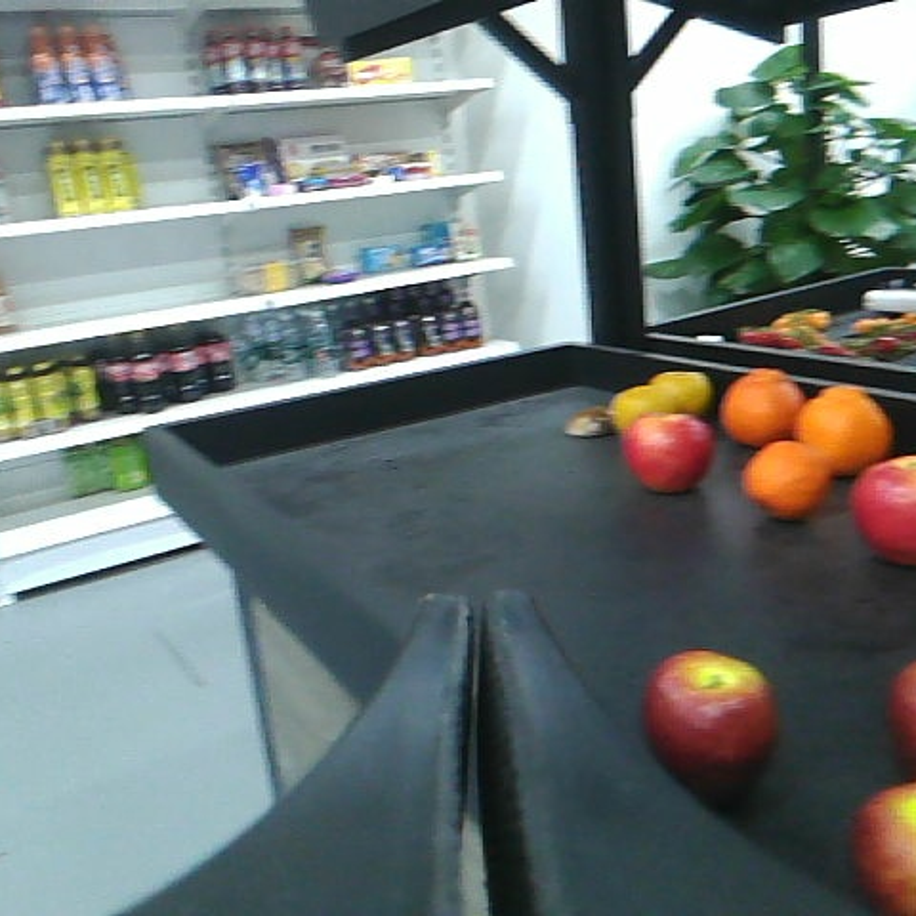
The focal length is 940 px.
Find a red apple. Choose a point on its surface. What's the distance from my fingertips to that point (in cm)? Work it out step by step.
Where the fingertips would meet: pixel (471, 665), depth ≈ 12.0 cm
Red apple: pixel (913, 500), depth ≈ 77.8 cm
Forward = object depth - fingertip depth = 77.8 - 12.0 = 65.8 cm
Right of the fingertips ≈ 36.2 cm
Down from the fingertips ≈ 2.7 cm
Distance = sqrt(forward^2 + right^2 + down^2) = sqrt(65.8^2 + 36.2^2 + 2.7^2) = 75.1 cm
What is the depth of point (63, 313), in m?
2.890
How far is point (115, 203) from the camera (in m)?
2.704
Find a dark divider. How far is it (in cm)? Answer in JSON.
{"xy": [361, 840], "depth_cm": 6.6}
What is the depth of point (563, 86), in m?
1.436
